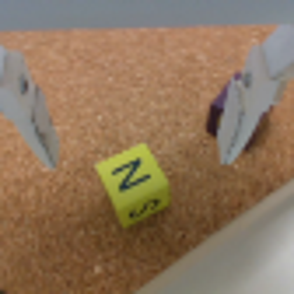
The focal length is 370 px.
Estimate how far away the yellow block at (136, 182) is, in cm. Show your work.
Real size ~ 3.3 cm
Edge pixels: (108, 197), (158, 172)
Size in pixels = sqrt((158 - 108)**2 + (197 - 172)**2) = 56 px
Depth = focal length * real size / size in pixels = 370 * 3.3 / 56 = 21.8 cm
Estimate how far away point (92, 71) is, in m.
0.316
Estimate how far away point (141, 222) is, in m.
0.243
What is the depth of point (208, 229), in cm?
23.8
